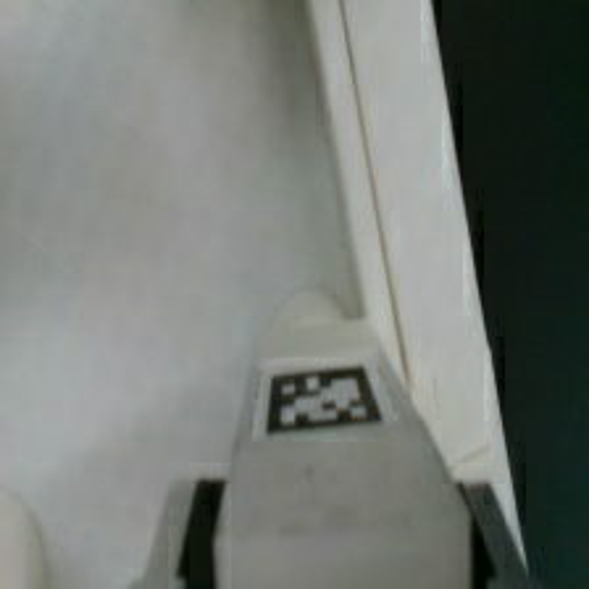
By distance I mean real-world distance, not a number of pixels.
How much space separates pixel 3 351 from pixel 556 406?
0.614 ft

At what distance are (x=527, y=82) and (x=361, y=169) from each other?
0.061 m

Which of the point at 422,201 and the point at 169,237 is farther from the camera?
the point at 169,237

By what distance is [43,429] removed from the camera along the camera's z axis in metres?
0.145

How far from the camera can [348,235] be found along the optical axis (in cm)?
11.3

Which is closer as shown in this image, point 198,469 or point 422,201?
point 422,201

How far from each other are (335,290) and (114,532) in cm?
9.2

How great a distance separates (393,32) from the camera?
0.336ft

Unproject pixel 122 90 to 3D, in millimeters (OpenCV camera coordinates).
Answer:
(-56, -35, 132)

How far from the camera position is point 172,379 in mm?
141

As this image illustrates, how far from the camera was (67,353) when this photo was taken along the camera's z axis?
0.142 metres

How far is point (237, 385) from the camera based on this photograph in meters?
0.140

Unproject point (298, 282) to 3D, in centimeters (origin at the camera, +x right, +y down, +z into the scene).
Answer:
(0.0, -0.1, 13.6)

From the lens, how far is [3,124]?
135mm

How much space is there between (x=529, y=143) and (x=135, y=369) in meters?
0.134

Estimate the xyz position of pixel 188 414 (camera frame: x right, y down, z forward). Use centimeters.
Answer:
(-3.8, 2.4, 14.2)

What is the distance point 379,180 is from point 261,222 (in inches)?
1.71

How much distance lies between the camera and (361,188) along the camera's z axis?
0.350 ft

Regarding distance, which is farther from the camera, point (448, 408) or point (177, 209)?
point (177, 209)

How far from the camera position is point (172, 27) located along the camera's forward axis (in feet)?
0.424

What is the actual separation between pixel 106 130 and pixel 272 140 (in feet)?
0.174
